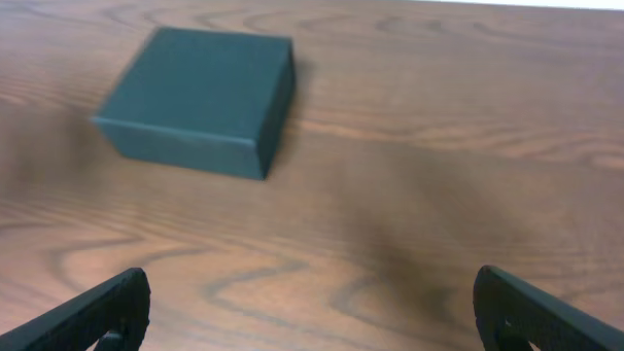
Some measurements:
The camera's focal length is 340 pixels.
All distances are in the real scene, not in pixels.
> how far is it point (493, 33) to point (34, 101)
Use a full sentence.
The vector from point (493, 33) to point (34, 101) has a length of 76.0 centimeters.
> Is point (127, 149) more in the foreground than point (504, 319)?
Nope.
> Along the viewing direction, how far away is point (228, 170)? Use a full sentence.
Point (228, 170) sits 41.4 centimeters from the camera.
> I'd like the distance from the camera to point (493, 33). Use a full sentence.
Point (493, 33) is at a depth of 56.4 centimeters.
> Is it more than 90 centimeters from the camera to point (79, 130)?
Nope.
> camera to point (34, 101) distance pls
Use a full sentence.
The camera is separated from point (34, 101) by 51.5 centimeters.
